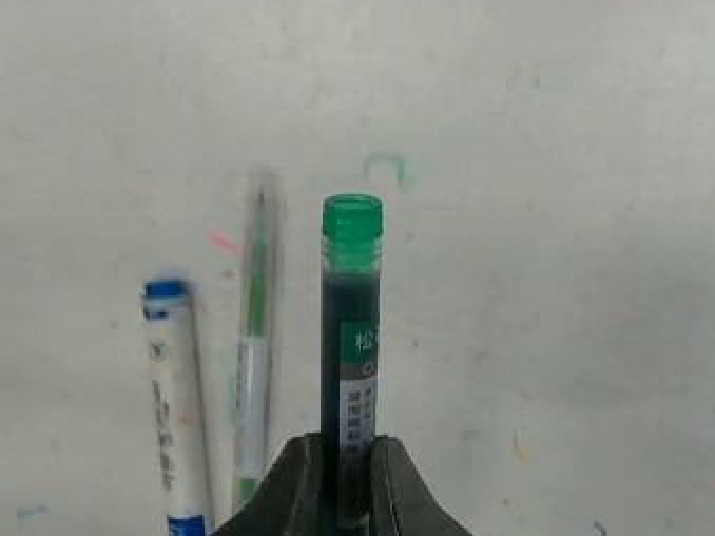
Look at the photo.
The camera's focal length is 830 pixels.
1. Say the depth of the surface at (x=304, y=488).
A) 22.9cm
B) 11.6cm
B)
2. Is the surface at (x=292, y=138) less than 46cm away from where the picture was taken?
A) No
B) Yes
B)
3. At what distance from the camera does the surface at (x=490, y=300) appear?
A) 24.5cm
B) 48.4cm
A)
